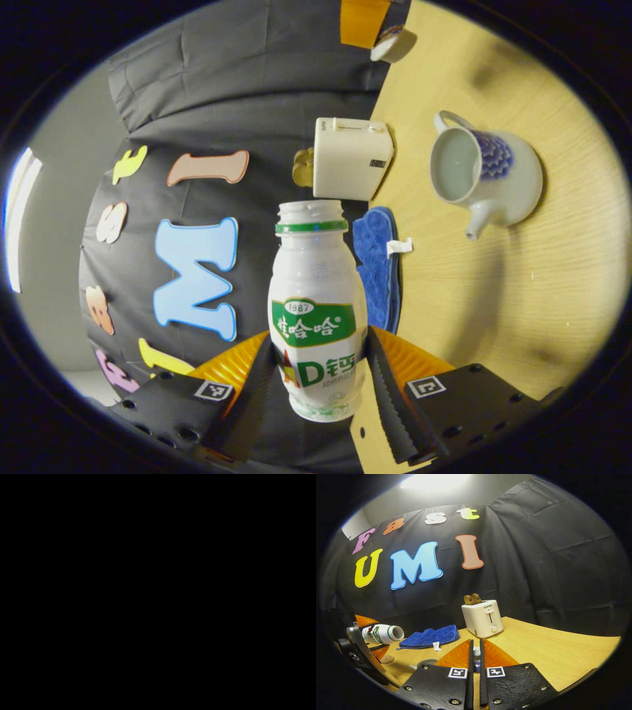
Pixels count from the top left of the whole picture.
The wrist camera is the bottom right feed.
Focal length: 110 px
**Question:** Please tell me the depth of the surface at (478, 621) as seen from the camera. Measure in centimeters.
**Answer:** 41.9 centimeters

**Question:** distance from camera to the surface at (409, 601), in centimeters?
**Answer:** 59.7 centimeters

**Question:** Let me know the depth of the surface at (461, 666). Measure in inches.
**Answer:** 2.9 inches

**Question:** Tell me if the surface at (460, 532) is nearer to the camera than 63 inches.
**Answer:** Yes

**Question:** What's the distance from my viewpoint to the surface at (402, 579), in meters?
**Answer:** 0.604 meters

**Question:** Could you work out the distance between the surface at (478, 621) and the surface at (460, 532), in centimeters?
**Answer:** 85.7 centimeters

